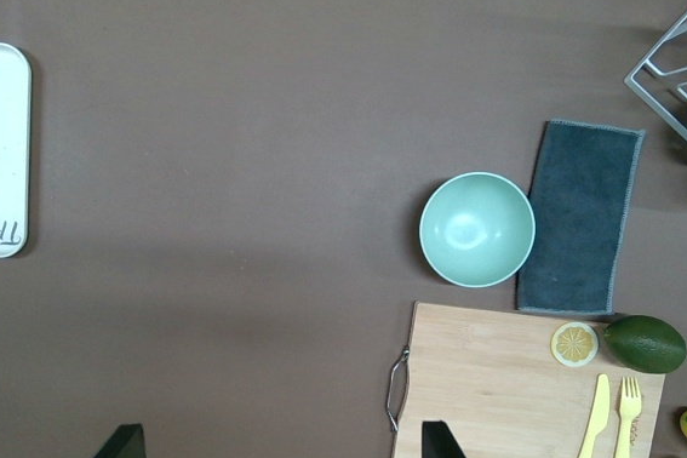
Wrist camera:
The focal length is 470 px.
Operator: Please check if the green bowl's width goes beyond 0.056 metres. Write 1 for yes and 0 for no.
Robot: 1
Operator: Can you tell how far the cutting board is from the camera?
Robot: 0.598 metres
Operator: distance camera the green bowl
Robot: 0.579 metres
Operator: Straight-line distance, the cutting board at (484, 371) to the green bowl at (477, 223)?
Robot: 0.189 metres
